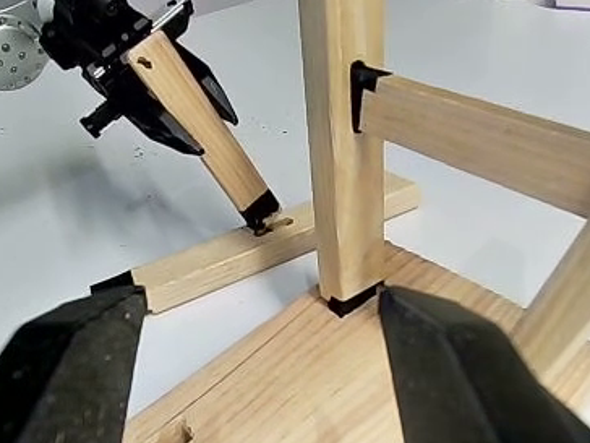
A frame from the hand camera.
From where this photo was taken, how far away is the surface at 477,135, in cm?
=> 18.5 centimetres or so.
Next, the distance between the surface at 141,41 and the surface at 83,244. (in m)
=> roughly 0.177 metres
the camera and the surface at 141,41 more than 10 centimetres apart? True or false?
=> True
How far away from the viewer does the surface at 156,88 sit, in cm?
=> 28.2 centimetres from the camera.
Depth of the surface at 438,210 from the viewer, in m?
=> It's 0.362 metres away.
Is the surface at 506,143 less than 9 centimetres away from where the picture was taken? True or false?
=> False
